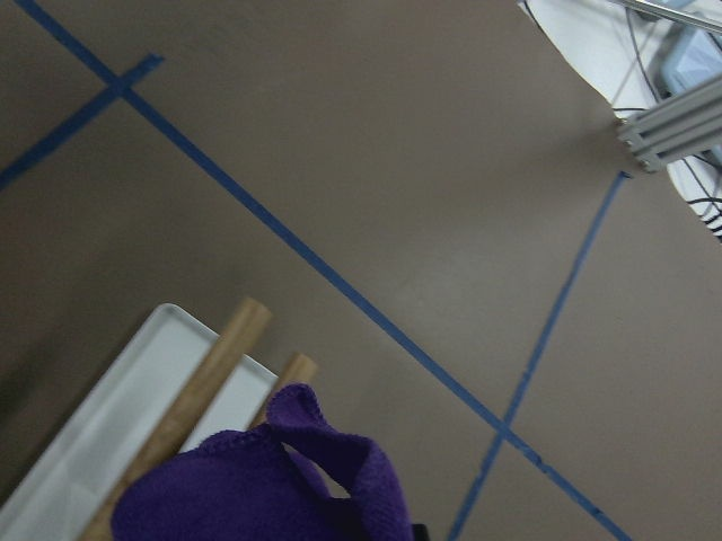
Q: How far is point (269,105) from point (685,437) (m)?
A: Looks like 0.545 meters.
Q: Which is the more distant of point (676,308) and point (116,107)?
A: point (676,308)
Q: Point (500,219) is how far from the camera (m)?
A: It's about 0.508 meters away.
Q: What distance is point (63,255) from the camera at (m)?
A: Point (63,255) sits about 0.336 meters away.
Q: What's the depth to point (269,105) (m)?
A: 0.422 meters.
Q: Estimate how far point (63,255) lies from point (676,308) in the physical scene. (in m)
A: ~0.614 meters
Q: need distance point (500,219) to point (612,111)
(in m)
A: About 0.239 meters.
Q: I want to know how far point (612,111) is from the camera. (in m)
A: 0.617 meters, roughly.
